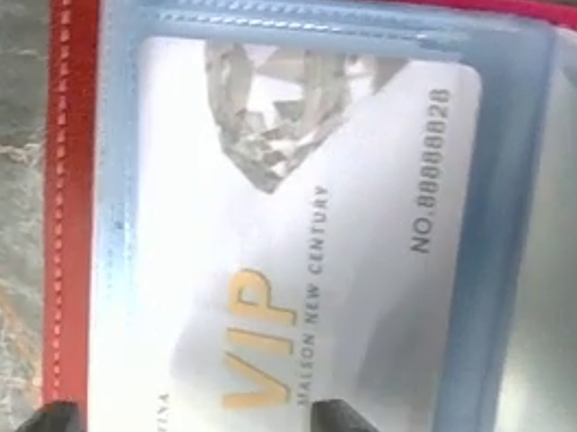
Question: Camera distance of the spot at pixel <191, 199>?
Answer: About 0.169 m.

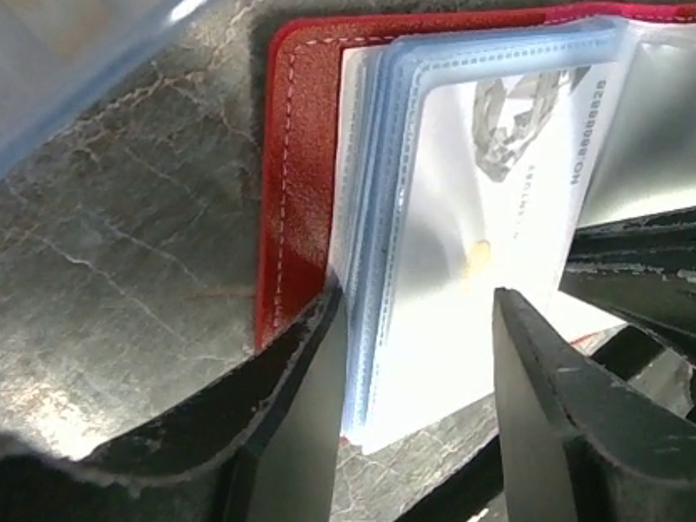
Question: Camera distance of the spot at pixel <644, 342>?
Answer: About 0.268 m.

